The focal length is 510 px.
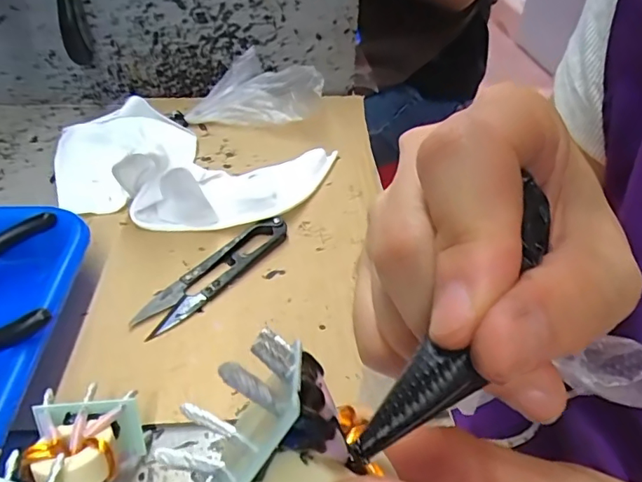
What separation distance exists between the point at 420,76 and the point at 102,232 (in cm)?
56.7

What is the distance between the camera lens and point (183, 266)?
0.291 metres

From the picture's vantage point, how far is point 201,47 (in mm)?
416

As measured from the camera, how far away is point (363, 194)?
1.139 feet

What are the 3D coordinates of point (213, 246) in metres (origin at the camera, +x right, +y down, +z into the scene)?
(-0.064, 0.004, 0.304)

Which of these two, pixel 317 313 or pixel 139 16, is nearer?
pixel 317 313

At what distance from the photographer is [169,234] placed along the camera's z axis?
310mm

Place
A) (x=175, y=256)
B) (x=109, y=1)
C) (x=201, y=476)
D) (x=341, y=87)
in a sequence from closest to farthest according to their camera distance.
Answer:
(x=201, y=476) → (x=175, y=256) → (x=109, y=1) → (x=341, y=87)

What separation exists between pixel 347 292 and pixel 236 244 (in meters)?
0.072

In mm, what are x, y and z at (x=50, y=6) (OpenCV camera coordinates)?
(-206, -178, 385)

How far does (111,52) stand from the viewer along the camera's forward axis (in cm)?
41.5

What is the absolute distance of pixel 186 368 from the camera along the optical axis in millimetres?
241

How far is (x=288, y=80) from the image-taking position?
15.34 inches

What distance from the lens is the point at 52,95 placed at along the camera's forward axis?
438 mm

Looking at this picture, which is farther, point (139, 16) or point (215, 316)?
point (139, 16)

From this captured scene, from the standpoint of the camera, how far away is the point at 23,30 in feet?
1.325

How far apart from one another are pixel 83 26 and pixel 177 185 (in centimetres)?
20.2

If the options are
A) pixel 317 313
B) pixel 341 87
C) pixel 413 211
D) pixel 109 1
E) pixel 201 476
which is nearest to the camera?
pixel 413 211

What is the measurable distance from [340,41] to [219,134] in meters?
0.128

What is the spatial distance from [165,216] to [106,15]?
197 mm

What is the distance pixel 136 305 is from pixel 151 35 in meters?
0.246

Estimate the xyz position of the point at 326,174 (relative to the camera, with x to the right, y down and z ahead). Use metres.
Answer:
(0.004, -0.048, 0.361)

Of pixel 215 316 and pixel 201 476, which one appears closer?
pixel 201 476
